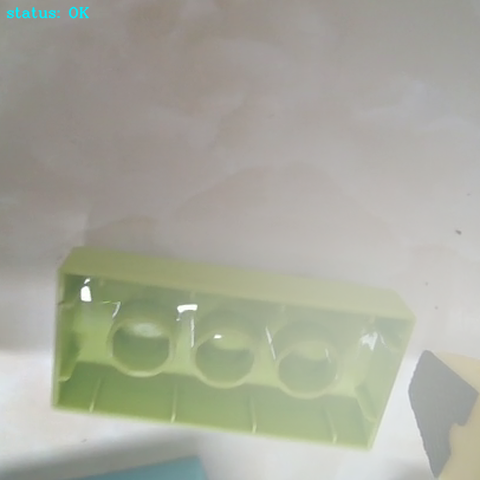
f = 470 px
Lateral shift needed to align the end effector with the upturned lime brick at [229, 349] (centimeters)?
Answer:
right by 0.8 centimetres
